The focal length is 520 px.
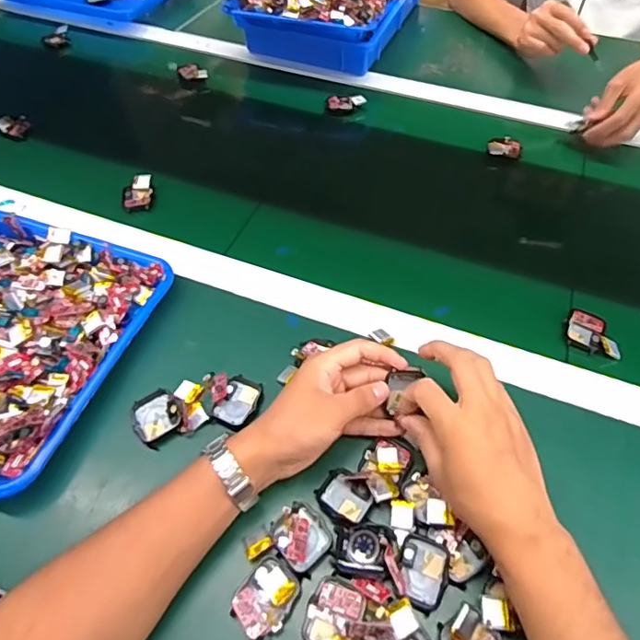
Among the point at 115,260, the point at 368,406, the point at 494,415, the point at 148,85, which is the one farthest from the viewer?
the point at 148,85

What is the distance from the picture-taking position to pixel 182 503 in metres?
0.41

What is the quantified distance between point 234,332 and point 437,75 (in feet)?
1.81

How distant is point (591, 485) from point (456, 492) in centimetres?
14.6

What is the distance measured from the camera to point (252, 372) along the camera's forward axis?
551 millimetres

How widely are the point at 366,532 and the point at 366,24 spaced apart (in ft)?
2.19

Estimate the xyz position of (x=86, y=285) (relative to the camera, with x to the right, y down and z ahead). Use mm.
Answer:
(-236, -42, 554)

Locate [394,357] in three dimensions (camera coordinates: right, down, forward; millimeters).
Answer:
(65, 27, 454)

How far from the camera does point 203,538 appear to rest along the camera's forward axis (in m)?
0.42

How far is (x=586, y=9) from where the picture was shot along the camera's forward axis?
34.52 inches

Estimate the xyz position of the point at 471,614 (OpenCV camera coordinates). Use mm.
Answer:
(109, 201, 408)

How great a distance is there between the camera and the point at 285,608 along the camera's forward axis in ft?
1.38

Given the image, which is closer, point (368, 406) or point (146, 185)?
point (368, 406)

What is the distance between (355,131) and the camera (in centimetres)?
88.3

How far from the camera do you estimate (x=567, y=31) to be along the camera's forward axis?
0.68 m

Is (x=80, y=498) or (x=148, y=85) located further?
(x=148, y=85)

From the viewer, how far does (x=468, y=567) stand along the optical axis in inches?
16.80

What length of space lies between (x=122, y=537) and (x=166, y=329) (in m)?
0.20

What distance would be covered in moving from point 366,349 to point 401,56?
0.63 meters

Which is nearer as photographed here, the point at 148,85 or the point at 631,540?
the point at 631,540

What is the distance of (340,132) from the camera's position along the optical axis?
0.91m

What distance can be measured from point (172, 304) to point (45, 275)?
13.1 cm

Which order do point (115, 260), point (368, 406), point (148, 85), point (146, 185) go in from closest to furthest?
point (368, 406) < point (115, 260) < point (146, 185) < point (148, 85)
